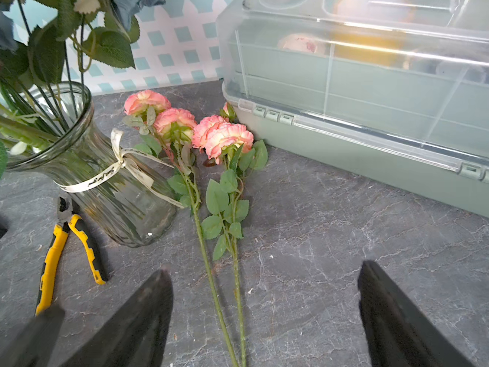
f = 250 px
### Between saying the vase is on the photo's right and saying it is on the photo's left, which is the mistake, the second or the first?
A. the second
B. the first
B

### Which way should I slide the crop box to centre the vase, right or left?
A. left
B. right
A

